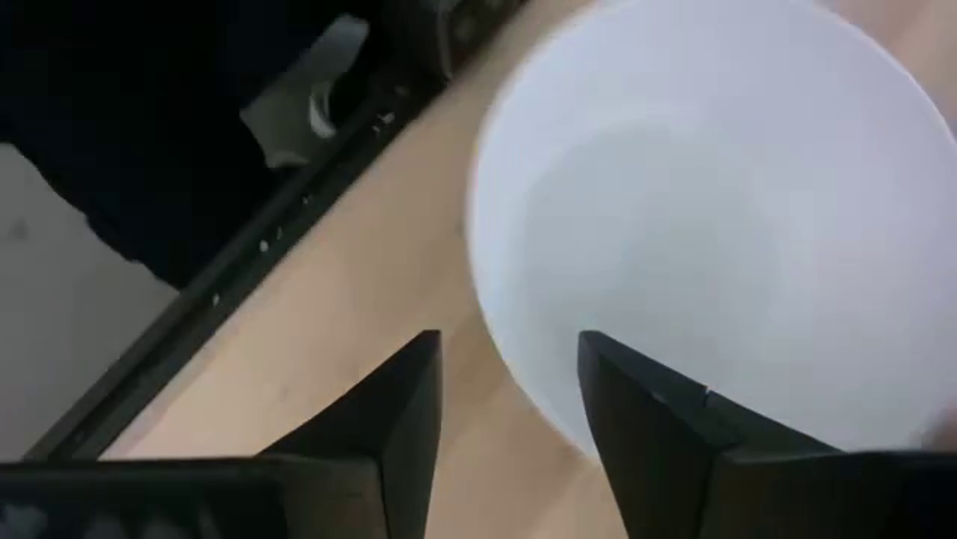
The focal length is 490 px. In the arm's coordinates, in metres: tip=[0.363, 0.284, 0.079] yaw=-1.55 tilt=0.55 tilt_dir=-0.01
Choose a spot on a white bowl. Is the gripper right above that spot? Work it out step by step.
White bowl: pixel (712, 196)
Going straight down, the gripper lands at: (499, 352)
Gap right in the picture ~ 0.082 m
Gap up in the picture ~ 0.059 m
Picture right, in the arm's axes = (cos(yaw), sin(yaw)) = (cos(-1.55), sin(-1.55)) = (0.021, -1.000)
Picture up, in the arm's axes = (-sin(yaw), cos(yaw)) = (1.000, 0.021)
Move = gap right * picture right + gap up * picture up = 0.082 * (0.021, -1.000) + 0.059 * (1.000, 0.021) = (0.061, -0.081) m
Goal = tip + move = (0.363, 0.284) + (0.061, -0.081) = (0.424, 0.203) m
Length of the move = sqrt(0.061**2 + (-0.081)**2) = 0.101 m
Lined up (within 0.02 m)? 0.101 >= 0.02, so no
